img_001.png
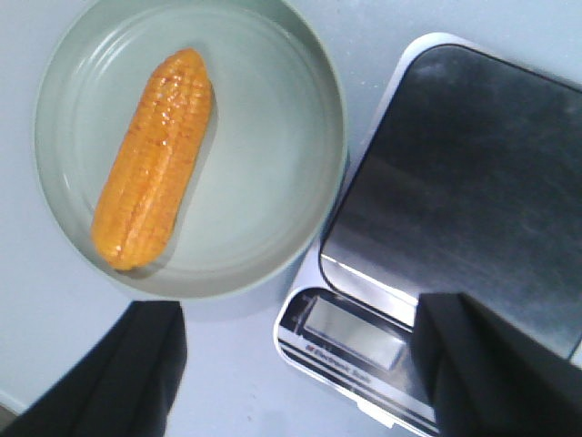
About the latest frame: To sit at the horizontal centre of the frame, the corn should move right.
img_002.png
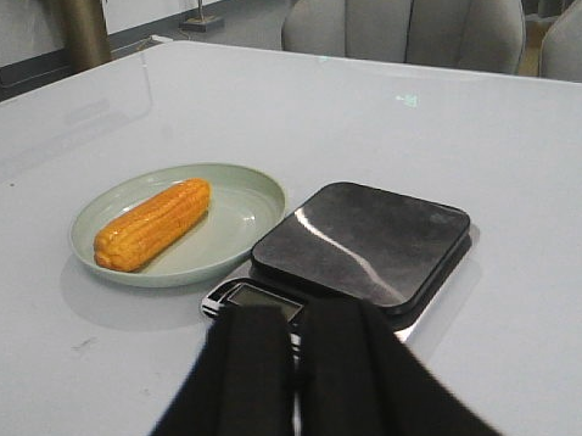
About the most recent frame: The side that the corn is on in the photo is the left.
